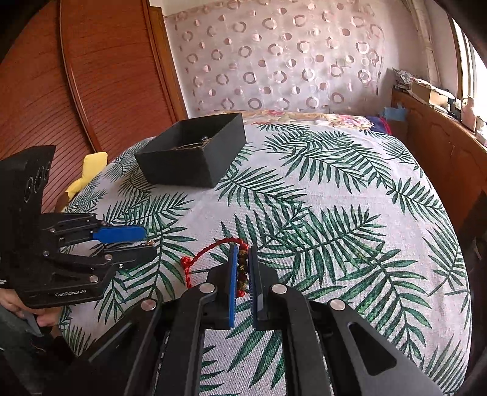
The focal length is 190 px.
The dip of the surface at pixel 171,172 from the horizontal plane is 89°.
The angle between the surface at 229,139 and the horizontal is 89°.
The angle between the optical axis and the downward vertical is 50°.
